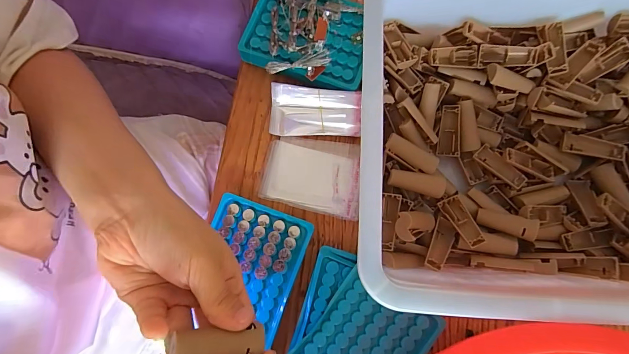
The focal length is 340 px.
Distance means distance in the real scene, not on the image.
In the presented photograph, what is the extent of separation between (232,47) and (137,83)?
0.512 feet

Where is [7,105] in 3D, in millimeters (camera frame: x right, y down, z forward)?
(-187, -43, 205)

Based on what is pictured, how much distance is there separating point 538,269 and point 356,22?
0.29 metres

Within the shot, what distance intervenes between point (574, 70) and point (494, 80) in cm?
7.6

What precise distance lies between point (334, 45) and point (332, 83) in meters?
0.04

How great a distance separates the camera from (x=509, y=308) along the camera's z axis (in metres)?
0.22

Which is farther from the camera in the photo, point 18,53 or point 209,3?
point 209,3

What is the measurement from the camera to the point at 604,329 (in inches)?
8.44

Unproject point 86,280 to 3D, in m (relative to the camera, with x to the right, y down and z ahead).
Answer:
(-0.180, 0.082, 0.268)

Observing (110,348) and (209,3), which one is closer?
(110,348)

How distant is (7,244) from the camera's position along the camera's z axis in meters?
0.21

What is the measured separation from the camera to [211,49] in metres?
0.45

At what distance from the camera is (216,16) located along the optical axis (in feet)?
1.31

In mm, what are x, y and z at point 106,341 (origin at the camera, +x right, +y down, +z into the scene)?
(-189, 150, 308)

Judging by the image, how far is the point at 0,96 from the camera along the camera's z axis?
0.654 ft

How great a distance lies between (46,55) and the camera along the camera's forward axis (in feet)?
0.89

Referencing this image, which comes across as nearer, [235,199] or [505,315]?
[505,315]

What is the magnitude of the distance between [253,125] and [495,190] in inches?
9.99

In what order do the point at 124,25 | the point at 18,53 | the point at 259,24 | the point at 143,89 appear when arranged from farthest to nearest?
the point at 143,89
the point at 124,25
the point at 259,24
the point at 18,53

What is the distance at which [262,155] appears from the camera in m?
0.36

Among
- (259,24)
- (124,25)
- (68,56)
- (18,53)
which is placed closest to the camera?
(18,53)

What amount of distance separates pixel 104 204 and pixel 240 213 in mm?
136

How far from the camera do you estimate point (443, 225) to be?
322 millimetres
